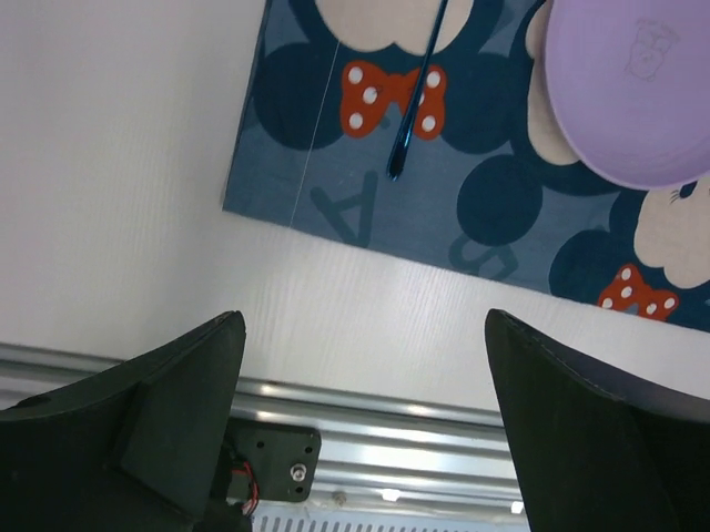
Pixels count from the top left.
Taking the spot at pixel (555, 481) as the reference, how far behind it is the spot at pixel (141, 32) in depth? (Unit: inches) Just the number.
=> 7.0
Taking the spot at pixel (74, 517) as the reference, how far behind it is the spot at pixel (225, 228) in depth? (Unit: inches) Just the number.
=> 9.7
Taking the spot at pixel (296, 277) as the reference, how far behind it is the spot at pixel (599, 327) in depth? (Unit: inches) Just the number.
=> 2.1
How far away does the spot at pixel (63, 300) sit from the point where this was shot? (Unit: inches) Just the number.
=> 12.2
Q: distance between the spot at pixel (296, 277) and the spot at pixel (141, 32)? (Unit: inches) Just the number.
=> 7.5
